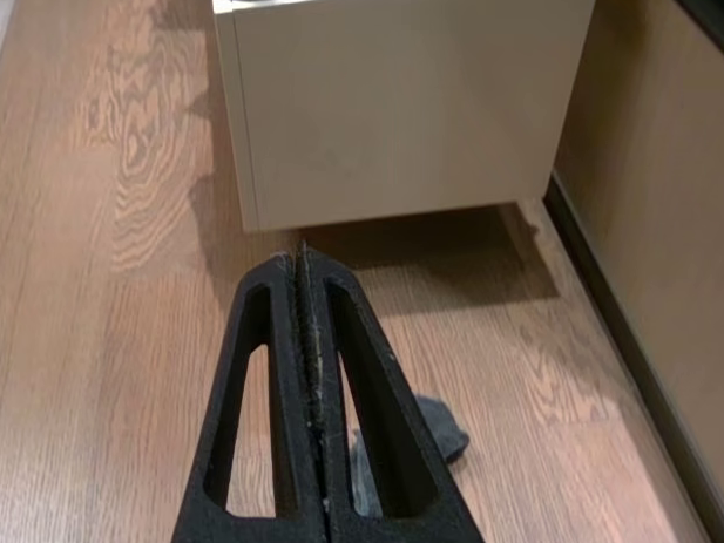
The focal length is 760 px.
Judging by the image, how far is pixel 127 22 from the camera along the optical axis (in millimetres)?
1521

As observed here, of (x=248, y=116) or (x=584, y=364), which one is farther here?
(x=584, y=364)

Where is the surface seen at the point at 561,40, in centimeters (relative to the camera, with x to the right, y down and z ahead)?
(20.4, -24.5, 85.6)

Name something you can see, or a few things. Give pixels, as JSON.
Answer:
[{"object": "cloth", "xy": [440, 429]}]

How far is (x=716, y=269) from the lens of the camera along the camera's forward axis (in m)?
0.783

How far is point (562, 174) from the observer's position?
109.5cm

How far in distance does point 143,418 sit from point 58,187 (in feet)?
1.599

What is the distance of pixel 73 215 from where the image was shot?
1.121 meters

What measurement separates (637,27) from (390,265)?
405 mm

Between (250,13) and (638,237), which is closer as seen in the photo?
(250,13)

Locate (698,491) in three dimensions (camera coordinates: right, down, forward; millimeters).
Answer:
(343, 230, 840)

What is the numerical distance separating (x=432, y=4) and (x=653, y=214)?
1.087 ft

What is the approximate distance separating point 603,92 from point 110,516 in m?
0.752

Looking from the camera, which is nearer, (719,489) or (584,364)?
(719,489)

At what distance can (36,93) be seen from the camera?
1.346 meters

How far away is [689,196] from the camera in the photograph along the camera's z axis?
2.665 ft

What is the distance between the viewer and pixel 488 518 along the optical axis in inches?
31.98

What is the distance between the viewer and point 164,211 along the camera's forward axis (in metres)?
1.129
